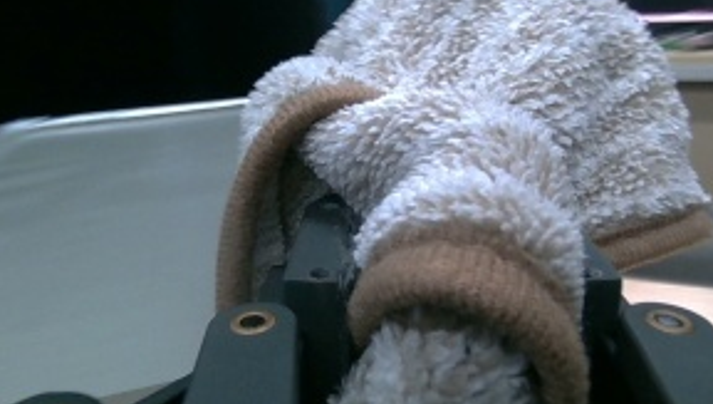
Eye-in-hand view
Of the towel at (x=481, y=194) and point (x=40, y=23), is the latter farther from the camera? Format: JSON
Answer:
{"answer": true}
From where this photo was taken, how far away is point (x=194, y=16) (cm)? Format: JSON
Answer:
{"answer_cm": 152.9}
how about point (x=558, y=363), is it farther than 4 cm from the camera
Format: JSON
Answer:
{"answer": true}
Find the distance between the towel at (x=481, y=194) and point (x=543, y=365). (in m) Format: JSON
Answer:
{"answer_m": 0.024}
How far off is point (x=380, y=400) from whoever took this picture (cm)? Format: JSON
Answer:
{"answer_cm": 7.1}
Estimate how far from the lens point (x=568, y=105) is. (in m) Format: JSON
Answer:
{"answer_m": 0.097}
